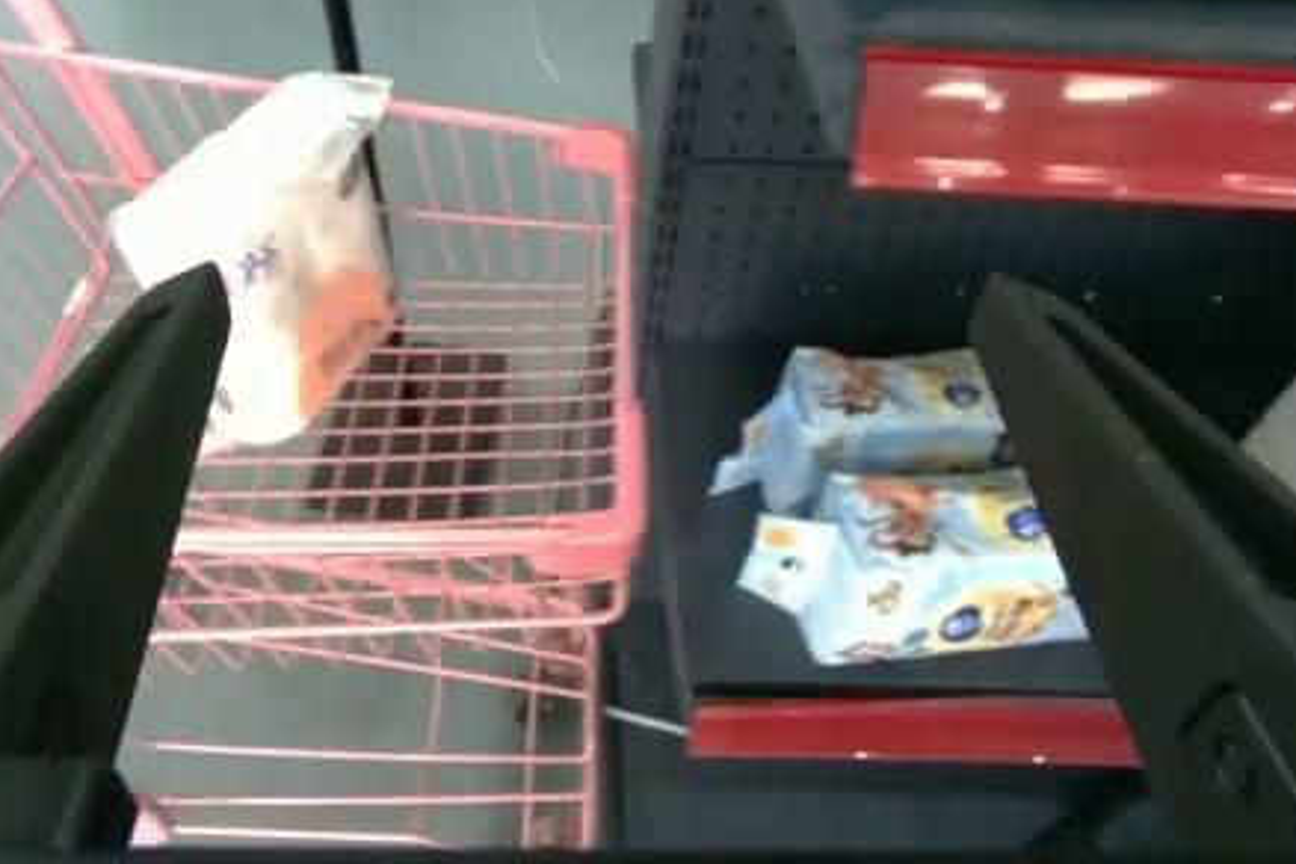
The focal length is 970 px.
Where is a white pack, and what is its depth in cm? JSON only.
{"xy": [261, 208], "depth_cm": 53.9}
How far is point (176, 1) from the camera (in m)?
2.060
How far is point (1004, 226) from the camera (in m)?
0.692
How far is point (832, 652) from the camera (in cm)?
57.2
